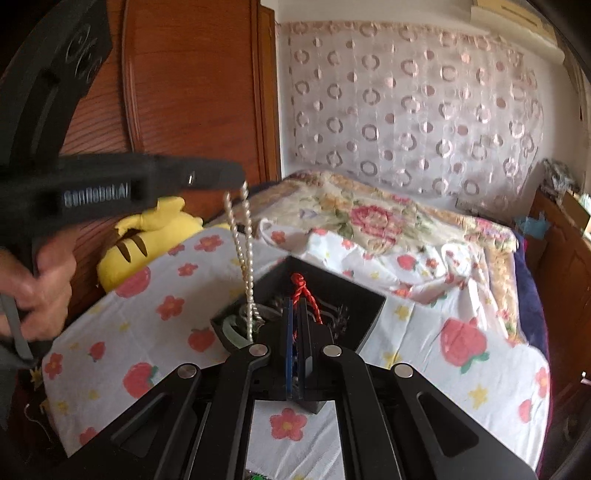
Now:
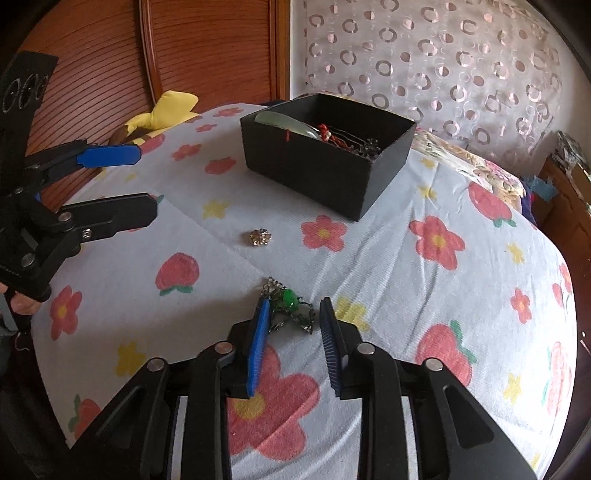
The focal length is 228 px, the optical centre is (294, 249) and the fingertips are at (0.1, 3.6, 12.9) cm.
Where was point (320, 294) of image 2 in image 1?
[282, 473]
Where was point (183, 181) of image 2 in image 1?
[172, 351]
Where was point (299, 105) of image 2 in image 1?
[272, 277]
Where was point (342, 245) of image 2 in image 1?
[301, 435]
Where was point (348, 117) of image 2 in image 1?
[318, 287]
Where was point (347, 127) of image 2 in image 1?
[320, 294]
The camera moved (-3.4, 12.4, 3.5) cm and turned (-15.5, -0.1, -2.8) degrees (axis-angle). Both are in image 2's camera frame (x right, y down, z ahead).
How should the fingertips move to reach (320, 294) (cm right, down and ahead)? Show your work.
Same point in image 1: (282, 473)
Lens distortion: too large to triangulate
Depth by eye ≈ 13.6 cm
Right of the camera = (x - centre x) · depth / focal length = (320 - 294) · 13.6 / 228 = 1.6 cm
Down from the camera = (y - centre y) · depth / focal length = (294 - 249) · 13.6 / 228 = 2.7 cm
Offset = (right, down, depth) - fingertips = (1.6, 2.7, 13.6) - (0.1, 3.6, 12.9) = (1.5, -0.9, 0.7) cm
Would closing now pinch that exact spot? maybe
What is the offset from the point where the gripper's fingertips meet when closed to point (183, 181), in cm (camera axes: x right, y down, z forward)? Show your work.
Same point in image 1: (172, 351)
Lens distortion: too large to triangulate
Depth by eye ≈ 21.1 cm
Right of the camera ≈ -11.6 cm
Down from the camera ≈ -7.1 cm
Offset = (right, down, depth) - fingertips = (-11.6, -7.1, 21.1) - (0.1, 3.6, 12.9) = (-11.7, -10.7, 8.2) cm
Would closing now pinch that exact spot? no
